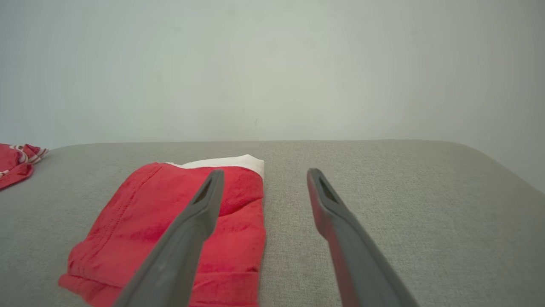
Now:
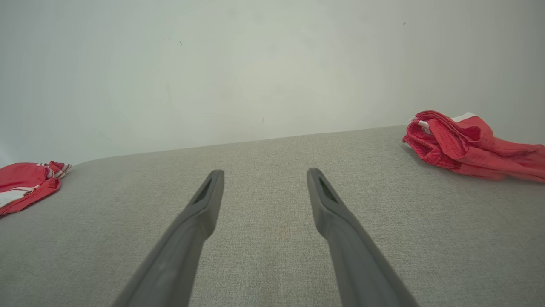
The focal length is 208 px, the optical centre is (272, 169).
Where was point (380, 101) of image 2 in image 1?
[380, 108]
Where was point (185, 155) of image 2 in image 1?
[169, 150]
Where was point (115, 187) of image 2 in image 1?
[88, 180]
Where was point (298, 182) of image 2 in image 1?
[285, 192]
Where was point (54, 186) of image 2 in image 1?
[25, 173]
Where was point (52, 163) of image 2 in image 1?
[26, 146]
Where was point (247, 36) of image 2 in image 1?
[246, 27]
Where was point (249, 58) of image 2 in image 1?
[246, 50]
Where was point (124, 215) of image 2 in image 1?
[91, 215]
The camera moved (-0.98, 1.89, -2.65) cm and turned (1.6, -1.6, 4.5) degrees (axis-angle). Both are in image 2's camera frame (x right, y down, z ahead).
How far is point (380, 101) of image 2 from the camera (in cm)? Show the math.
Same point in image 1: (380, 108)
Lens distortion: small
Without the rotation = (380, 108) rotated by (-1.6, 1.6, -4.5) degrees = (382, 105)
Shift in y = 105 - 101 = 4 px, too small to triangulate
Estimated depth ≈ 57.5 cm
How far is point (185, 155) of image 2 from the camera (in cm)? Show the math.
Same point in image 1: (169, 150)
Lens distortion: small
Without the rotation = (169, 150) rotated by (-1.6, 1.6, -4.5) degrees = (175, 164)
Shift in x = 175 - 185 = -10 px
Pixels from centre = 175 - 272 = -97 px
Depth = (focal length × move right - pixels from centre × move ahead) / shift = (208 × (-0.98) - (-97) × (-2.65)) / (-10) = (-203.84 - 257.05) / (-10) = -460.89 / (-10) = 46.1 cm
